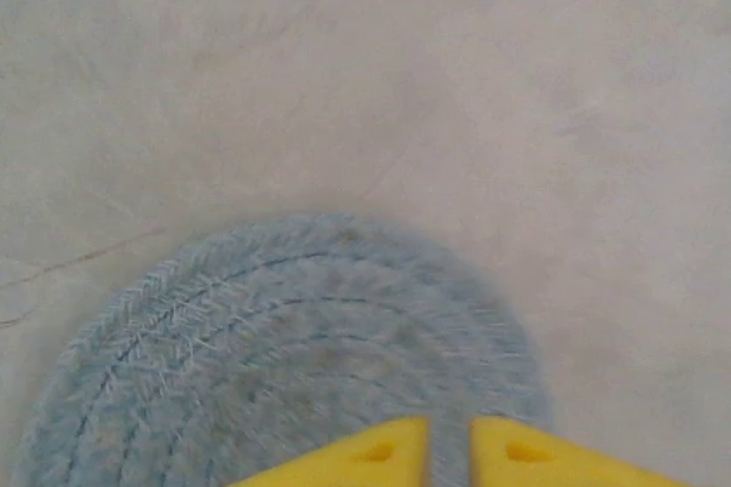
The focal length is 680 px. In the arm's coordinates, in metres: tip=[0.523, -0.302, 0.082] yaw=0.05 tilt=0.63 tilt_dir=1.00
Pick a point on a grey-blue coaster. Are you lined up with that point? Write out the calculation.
Grey-blue coaster: at (247, 348)
Going straight down, the gripper lands at: (350, 376)
Error right in the picture: about -0.021 m
Error up in the picture: about 0.007 m
Picture right, in the arm's axes = (cos(yaw), sin(yaw)) = (cos(0.05), sin(0.05)) = (0.999, 0.050)
Picture up, in the arm's axes = (-sin(yaw), cos(yaw)) = (-0.050, 0.999)
Move = error right * picture right + error up * picture up = -0.021 * (0.999, 0.050) + 0.007 * (-0.050, 0.999) = (-0.021, 0.006) m
Goal = tip + move = (0.523, -0.302) + (-0.021, 0.006) = (0.502, -0.296) m
Distance to move = sqrt((-0.021)^2 + 0.006^2) = 0.022 m
Lined up (within 0.02 m)? 0.022 >= 0.02, so no
